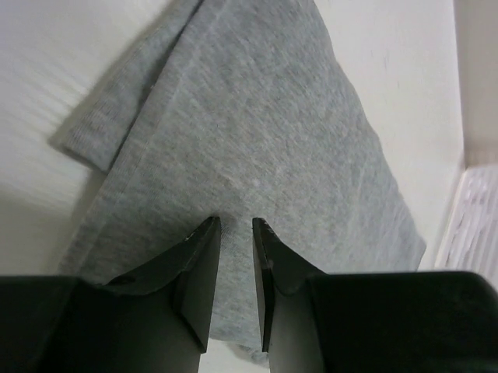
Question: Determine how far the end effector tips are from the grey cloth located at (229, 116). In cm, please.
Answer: approximately 5.3cm

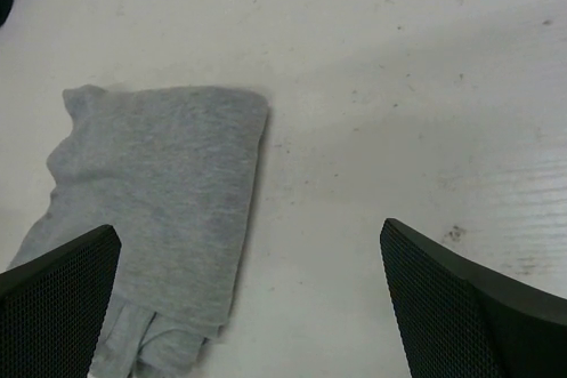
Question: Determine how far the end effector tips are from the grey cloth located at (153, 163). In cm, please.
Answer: approximately 16.0cm

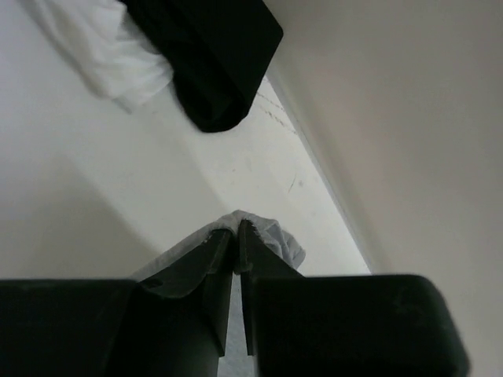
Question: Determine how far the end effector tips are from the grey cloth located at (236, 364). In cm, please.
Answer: approximately 22.6cm

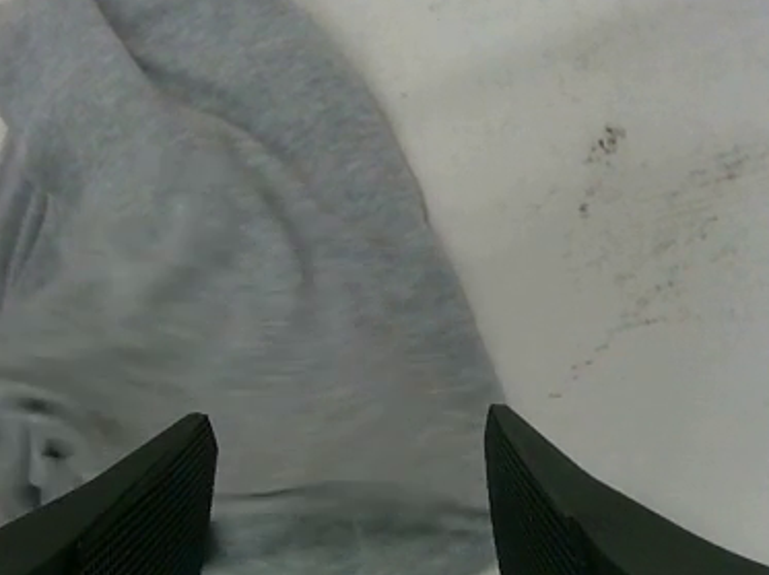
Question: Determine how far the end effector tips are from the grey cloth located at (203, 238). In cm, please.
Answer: approximately 12.5cm

